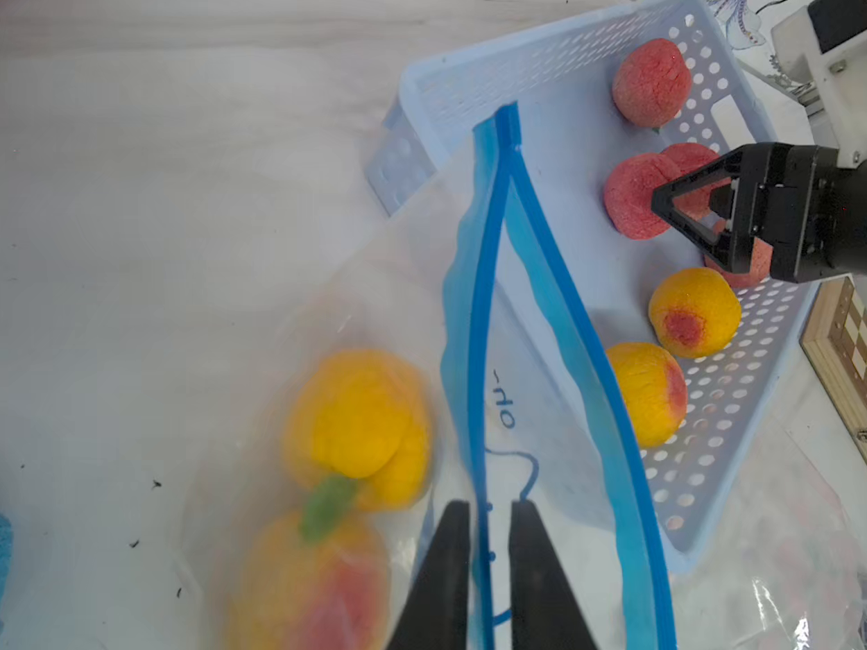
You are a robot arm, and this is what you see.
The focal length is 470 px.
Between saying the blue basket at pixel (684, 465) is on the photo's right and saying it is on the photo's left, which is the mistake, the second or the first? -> the second
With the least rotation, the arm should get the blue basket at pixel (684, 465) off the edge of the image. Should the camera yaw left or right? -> left
